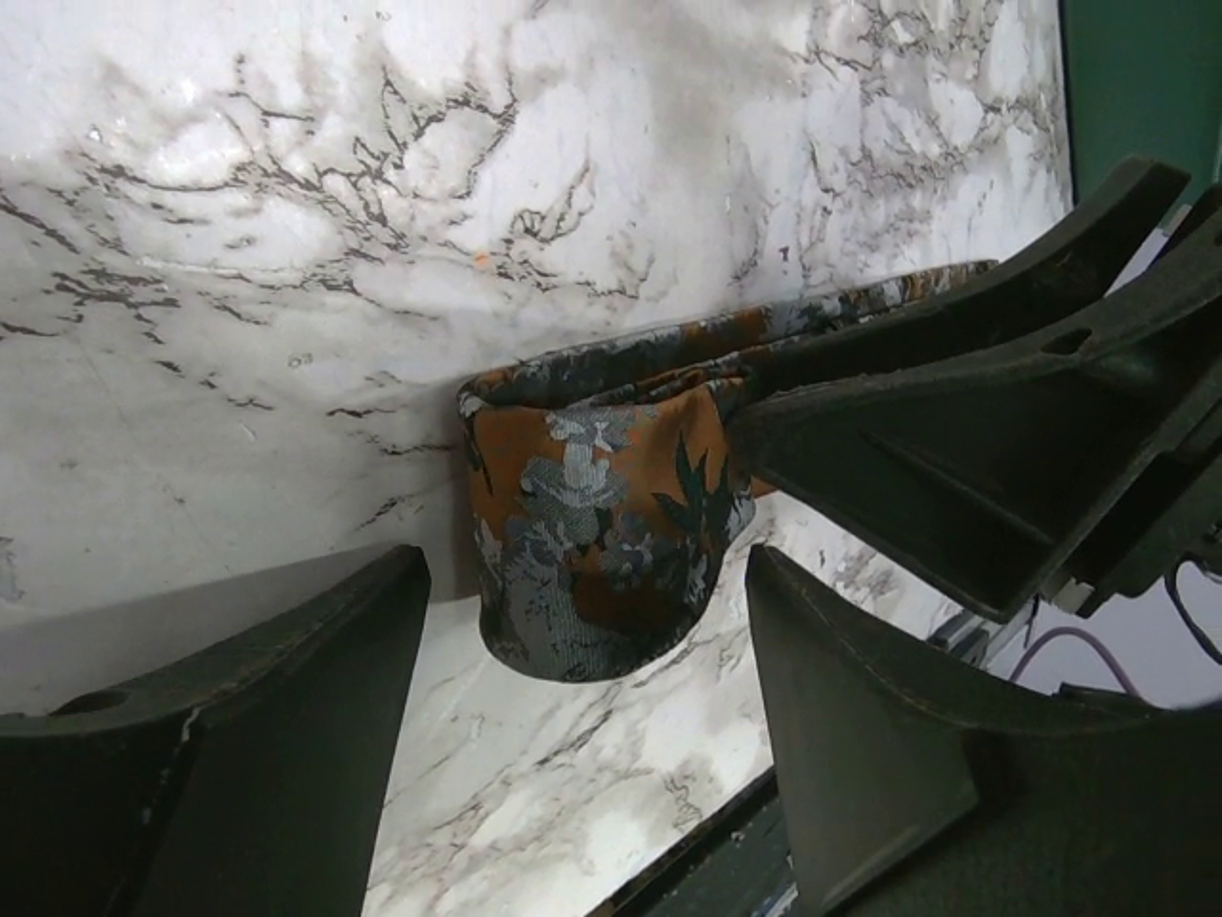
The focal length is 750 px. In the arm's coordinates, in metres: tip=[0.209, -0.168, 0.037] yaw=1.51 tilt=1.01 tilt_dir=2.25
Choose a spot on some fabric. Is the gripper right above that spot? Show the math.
Fabric: pixel (613, 501)
Spot straight below the gripper: (583, 562)
Gap right in the picture ≈ -0.004 m
Gap up in the picture ≈ 0.016 m
Picture right, in the arm's axes = (cos(yaw), sin(yaw)) = (cos(1.51), sin(1.51)) = (0.061, 0.998)
Picture up, in the arm's axes = (-sin(yaw), cos(yaw)) = (-0.998, 0.061)
Move = gap right * picture right + gap up * picture up = -0.004 * (0.061, 0.998) + 0.016 * (-0.998, 0.061) = (-0.016, -0.003) m
Target = tip + move = (0.209, -0.168) + (-0.016, -0.003) = (0.193, -0.171) m
Distance to move = sqrt((-0.016)^2 + (-0.003)^2) = 0.016 m
Lined up (within 0.02 m)? 0.016 < 0.02, so yes
